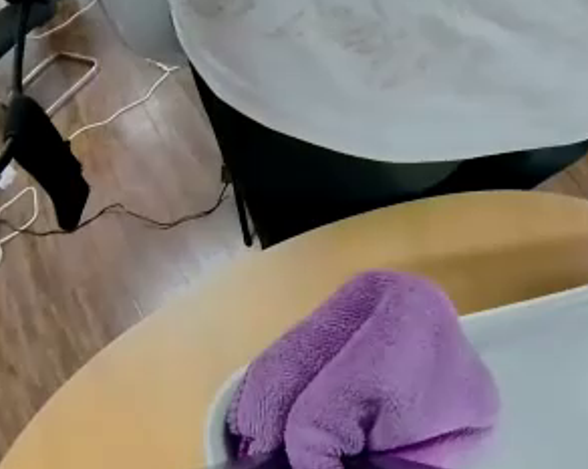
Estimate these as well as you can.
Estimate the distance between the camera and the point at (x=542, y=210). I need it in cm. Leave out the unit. 16.3
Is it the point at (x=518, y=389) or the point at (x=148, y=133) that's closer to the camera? point at (x=518, y=389)
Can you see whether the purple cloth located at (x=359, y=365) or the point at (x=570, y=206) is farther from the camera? point at (x=570, y=206)
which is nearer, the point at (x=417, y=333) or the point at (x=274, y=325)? point at (x=417, y=333)
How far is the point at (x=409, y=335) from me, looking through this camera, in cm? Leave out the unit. 9.6
